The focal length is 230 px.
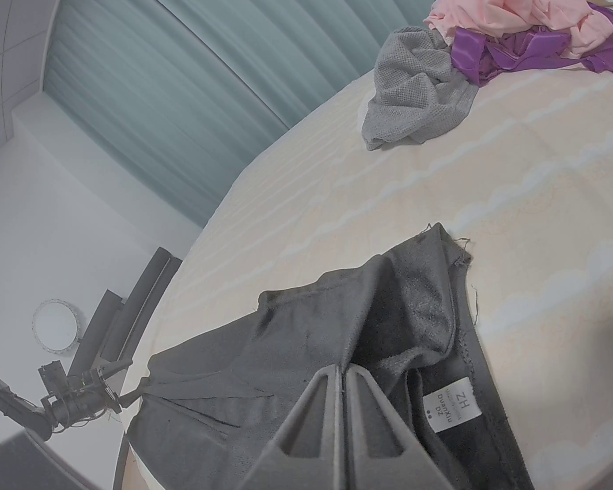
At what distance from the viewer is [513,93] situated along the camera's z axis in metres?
0.166

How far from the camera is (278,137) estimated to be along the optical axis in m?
1.592

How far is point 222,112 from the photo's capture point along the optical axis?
1.538 metres

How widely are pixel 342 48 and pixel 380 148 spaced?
1.252 metres

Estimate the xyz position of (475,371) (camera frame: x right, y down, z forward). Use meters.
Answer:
(0.081, 0.062, 0.084)

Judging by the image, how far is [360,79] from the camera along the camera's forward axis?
83.3cm

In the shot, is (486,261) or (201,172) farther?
(201,172)

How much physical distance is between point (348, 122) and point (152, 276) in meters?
2.336

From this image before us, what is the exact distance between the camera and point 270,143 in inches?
64.76

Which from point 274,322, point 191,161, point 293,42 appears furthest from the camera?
point 191,161

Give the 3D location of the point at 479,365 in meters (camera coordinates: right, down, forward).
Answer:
(0.083, 0.060, 0.084)

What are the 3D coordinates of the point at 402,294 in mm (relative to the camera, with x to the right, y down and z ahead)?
(57, 30, 127)

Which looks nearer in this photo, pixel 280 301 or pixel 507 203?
pixel 507 203

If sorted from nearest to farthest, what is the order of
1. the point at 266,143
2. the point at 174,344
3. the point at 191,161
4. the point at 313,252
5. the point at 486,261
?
the point at 486,261 < the point at 313,252 < the point at 174,344 < the point at 266,143 < the point at 191,161

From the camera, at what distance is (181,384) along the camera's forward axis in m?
0.265

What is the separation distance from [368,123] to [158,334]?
758 millimetres

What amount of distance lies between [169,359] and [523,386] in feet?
1.561

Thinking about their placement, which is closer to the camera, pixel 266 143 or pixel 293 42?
pixel 293 42

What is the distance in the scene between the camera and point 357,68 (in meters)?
1.117

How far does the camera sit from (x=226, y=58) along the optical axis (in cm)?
122.4

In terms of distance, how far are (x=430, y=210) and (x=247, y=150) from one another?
5.980 ft

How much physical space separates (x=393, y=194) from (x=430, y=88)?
131mm

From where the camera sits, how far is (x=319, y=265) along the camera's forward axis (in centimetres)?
23.1
